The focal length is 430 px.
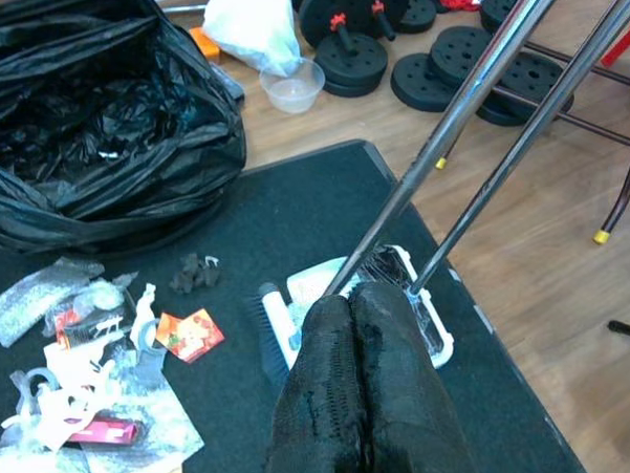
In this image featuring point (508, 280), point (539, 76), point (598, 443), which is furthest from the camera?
point (539, 76)

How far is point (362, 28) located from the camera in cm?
118.9

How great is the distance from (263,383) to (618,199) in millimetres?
872

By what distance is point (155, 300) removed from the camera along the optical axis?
2.647 ft

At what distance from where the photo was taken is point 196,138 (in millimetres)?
762

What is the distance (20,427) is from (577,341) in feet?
3.284

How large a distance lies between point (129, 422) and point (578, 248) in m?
0.969

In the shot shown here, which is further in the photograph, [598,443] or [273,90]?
[273,90]

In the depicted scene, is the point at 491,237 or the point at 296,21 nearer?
the point at 491,237

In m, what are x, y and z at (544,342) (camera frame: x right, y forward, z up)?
(0.455, 0.825, -0.210)

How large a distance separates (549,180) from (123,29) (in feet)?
3.289

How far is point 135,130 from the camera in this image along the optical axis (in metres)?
0.913

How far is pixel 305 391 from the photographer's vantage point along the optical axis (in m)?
0.064

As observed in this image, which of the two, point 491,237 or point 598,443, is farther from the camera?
point 491,237

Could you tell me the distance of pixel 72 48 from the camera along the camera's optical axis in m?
0.747

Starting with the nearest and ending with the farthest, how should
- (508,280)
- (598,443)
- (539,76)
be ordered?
(598,443), (508,280), (539,76)

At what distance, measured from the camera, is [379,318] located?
77mm

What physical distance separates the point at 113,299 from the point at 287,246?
341mm

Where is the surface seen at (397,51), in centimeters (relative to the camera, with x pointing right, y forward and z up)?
(24.9, 125.7, 55.4)

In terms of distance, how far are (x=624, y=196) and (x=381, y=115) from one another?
0.598 metres

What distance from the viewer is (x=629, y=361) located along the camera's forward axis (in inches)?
32.21

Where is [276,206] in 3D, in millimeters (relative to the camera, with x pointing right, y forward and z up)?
(-85, 935, 67)

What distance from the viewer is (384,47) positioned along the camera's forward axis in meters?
1.151
